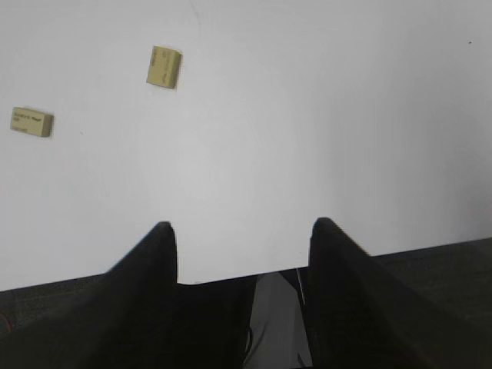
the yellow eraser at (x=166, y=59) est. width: 2.3 cm
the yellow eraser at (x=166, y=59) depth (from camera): 31.6 cm
